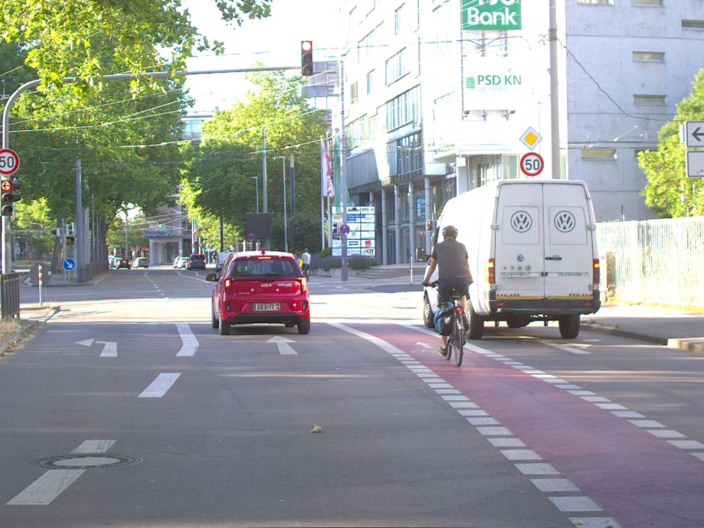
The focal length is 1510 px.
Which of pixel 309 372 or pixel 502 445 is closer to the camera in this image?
pixel 502 445

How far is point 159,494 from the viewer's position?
363 inches

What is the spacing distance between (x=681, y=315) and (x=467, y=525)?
74.2ft

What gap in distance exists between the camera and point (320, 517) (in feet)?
27.6

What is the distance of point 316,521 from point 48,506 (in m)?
1.63

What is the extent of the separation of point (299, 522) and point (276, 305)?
18.2m

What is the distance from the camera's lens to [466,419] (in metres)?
13.2

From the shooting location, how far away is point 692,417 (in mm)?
13513

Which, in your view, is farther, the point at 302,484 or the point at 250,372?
the point at 250,372

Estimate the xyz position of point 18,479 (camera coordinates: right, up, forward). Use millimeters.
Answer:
(-2190, -1407, 9912)

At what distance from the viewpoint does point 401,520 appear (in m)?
8.41

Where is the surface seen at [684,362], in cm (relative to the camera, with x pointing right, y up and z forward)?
(440, -130, 1996)

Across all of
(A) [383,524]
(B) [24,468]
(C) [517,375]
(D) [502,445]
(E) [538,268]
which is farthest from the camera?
(E) [538,268]

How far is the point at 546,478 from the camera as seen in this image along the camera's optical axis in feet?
32.3

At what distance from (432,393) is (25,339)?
397 inches

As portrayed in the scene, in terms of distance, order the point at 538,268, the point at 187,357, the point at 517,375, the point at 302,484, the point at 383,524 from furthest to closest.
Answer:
the point at 538,268
the point at 187,357
the point at 517,375
the point at 302,484
the point at 383,524

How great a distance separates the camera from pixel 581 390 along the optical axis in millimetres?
15991

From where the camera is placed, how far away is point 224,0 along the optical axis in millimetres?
21551

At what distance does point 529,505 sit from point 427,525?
86 cm

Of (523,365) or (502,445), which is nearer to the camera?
(502,445)

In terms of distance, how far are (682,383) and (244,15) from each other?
837 cm

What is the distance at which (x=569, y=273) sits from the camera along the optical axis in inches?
948

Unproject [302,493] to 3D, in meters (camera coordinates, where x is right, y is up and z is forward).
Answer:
(-0.30, -1.39, 9.23)
